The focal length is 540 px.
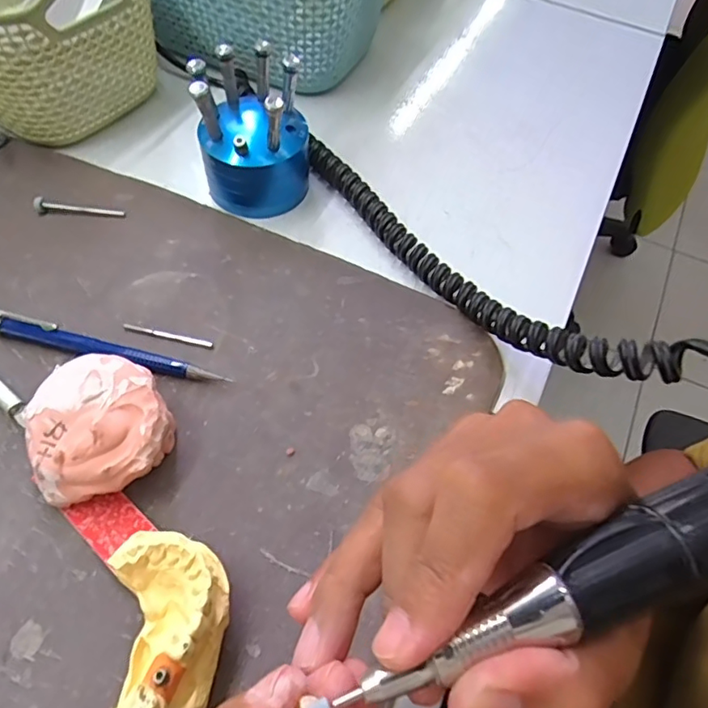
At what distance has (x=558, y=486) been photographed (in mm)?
133

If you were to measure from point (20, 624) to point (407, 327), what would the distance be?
19.9cm

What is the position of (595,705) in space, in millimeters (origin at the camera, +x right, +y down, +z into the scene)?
(54, 78, 120)

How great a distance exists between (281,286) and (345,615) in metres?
0.176

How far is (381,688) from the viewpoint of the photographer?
121 millimetres

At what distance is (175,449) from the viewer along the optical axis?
229 millimetres

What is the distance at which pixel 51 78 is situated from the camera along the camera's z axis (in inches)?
11.28

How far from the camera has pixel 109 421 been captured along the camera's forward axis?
203mm

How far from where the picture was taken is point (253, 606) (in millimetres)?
199

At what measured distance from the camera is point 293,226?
307mm

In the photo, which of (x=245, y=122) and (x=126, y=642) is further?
(x=245, y=122)

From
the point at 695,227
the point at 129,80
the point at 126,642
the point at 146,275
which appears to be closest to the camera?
the point at 126,642

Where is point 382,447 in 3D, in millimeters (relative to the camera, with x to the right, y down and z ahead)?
(12, 41, 236)

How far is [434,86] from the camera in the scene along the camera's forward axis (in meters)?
0.384

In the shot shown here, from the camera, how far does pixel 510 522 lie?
123mm

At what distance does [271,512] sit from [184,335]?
0.313 ft

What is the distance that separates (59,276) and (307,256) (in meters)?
0.125

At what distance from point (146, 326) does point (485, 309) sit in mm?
163

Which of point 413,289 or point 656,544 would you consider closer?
point 656,544

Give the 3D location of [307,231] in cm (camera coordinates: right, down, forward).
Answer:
(-2.6, -6.9, 30.6)

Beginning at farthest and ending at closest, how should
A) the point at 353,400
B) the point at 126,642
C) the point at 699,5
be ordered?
the point at 699,5 → the point at 353,400 → the point at 126,642

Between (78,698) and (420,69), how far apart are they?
41.1 cm

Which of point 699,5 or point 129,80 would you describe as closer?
point 129,80
